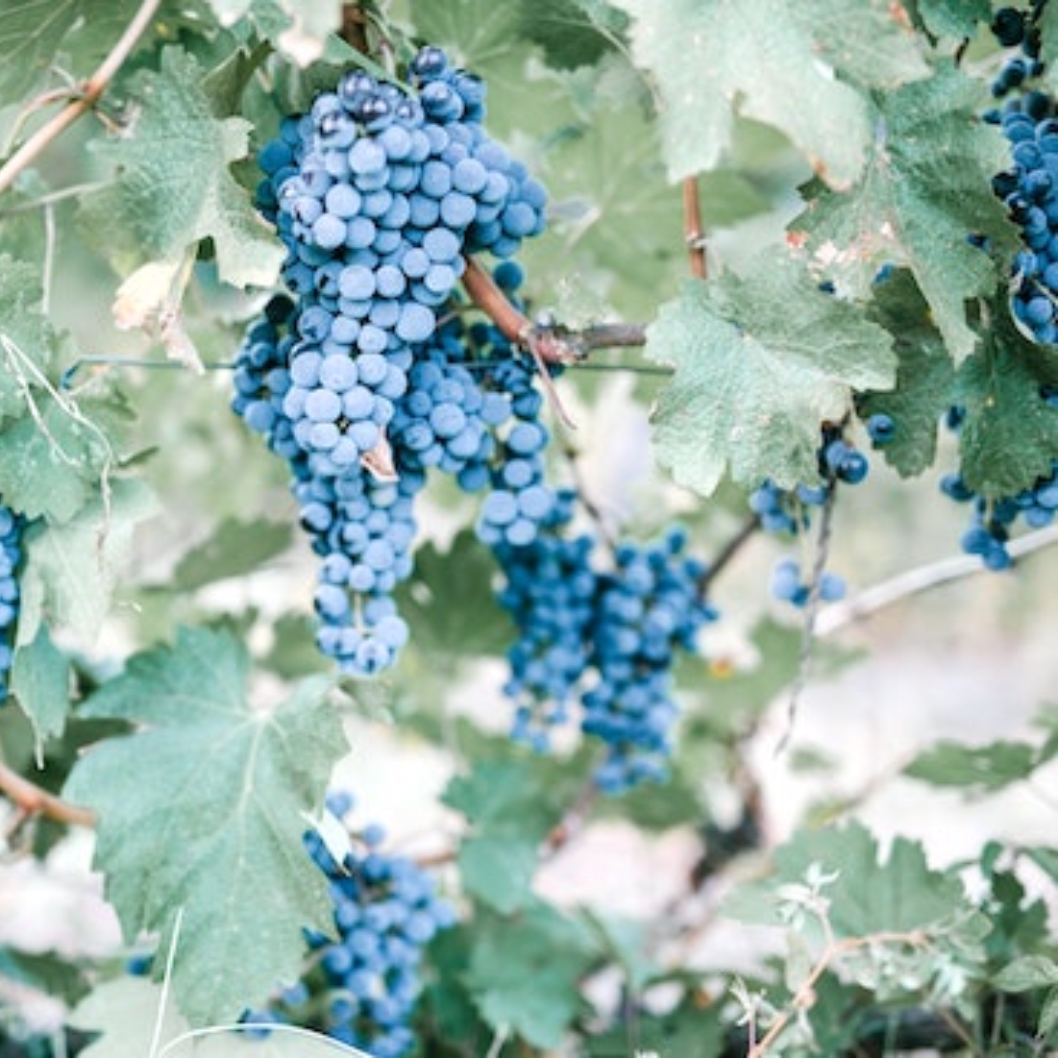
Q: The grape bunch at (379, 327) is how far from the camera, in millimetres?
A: approx. 703 mm
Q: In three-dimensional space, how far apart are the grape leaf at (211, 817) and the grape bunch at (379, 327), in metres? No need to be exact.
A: approx. 0.19 m
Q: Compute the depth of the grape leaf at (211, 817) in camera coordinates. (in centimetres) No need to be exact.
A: approx. 77 cm
